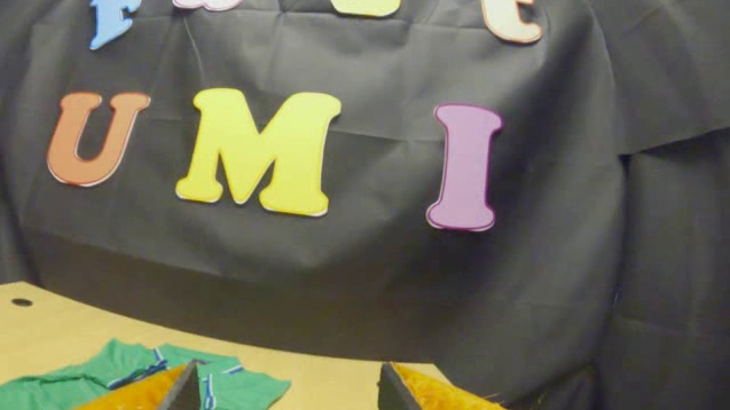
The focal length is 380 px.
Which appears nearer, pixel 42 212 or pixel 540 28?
pixel 42 212

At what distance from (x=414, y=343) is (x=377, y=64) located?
749mm

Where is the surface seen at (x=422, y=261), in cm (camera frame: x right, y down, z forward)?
(12.5, 13.5, 76.6)

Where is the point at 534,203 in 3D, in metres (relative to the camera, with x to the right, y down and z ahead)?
(0.392, -0.006, 0.776)

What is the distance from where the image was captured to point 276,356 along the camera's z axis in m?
0.717

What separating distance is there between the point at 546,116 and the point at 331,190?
1.848 feet

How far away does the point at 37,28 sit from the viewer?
0.692 metres

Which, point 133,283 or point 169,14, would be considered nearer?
point 133,283

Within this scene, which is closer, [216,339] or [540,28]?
[216,339]

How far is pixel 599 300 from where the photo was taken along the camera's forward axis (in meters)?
0.711

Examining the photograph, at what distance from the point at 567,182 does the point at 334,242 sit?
1.873 feet

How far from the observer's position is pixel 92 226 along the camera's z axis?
0.693 meters

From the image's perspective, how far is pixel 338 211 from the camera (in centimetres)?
75.7

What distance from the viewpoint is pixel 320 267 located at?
74.3 centimetres

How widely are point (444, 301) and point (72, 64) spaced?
125.4 centimetres

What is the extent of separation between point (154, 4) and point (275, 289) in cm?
101.3

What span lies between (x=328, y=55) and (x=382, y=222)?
47.4 centimetres

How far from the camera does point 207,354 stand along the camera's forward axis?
0.630m

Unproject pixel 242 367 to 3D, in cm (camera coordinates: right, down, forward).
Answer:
(-22.7, 36.3, 62.1)

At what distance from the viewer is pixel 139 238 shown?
0.709 meters

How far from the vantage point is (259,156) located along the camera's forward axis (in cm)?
76.6
